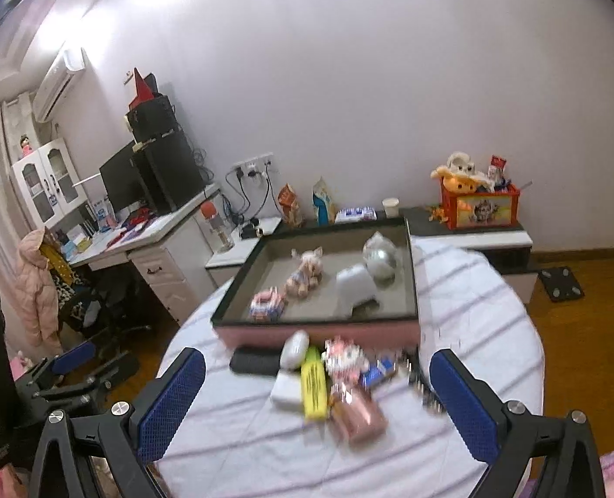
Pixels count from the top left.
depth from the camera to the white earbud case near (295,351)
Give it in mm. Maybe 289 mm.
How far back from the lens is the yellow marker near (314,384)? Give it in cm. Around 25.3 cm.
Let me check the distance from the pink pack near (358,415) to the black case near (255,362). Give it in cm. About 16.6 cm.
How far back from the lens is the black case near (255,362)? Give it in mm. Close to 331 mm.
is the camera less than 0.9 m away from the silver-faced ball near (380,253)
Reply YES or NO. YES
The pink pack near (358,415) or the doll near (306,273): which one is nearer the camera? The pink pack is closer to the camera.
